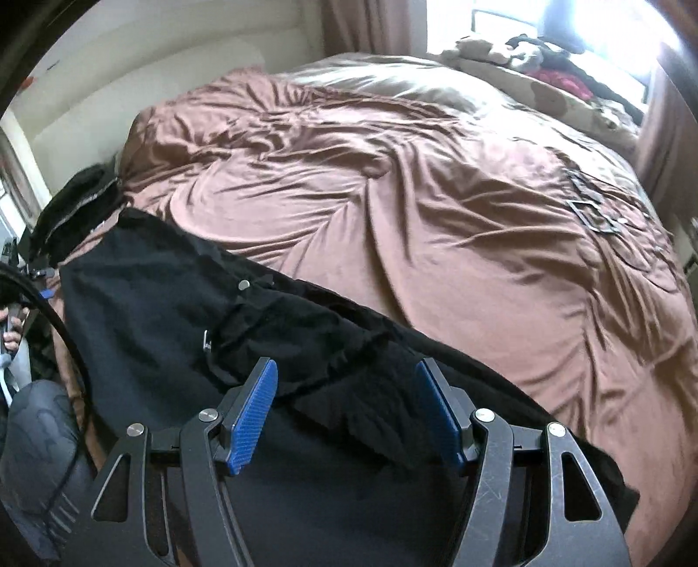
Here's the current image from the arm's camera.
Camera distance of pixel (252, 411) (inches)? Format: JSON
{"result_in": 3.4}
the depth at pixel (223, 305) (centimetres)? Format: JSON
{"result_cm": 30.3}
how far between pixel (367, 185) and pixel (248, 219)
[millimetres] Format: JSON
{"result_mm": 195}
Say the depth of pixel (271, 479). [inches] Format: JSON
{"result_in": 8.6}
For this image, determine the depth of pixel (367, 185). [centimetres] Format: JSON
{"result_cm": 42.7}
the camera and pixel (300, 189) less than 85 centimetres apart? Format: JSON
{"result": true}
